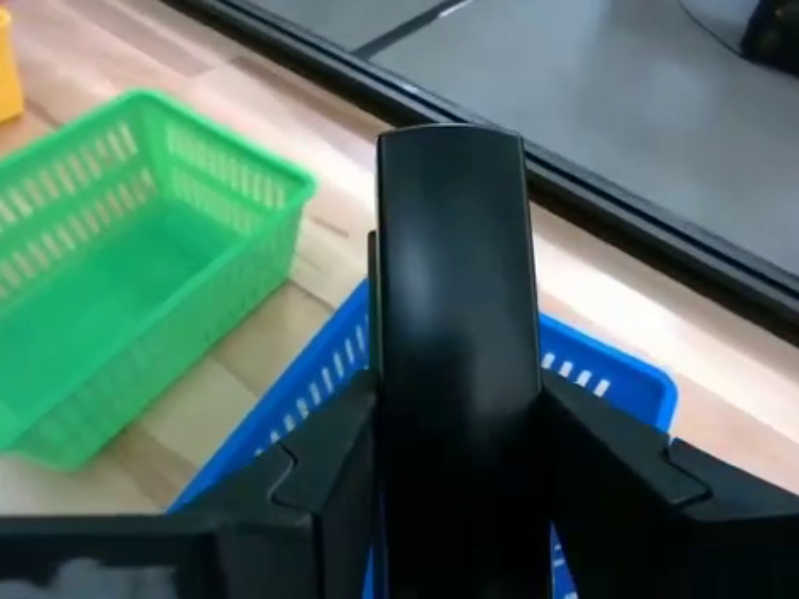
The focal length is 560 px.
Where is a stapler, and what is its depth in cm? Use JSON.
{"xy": [452, 326], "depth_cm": 9.1}
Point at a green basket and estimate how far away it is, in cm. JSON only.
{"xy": [77, 293], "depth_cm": 25.4}
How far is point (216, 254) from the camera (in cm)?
27.4
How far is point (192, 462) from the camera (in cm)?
21.5
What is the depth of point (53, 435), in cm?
18.3
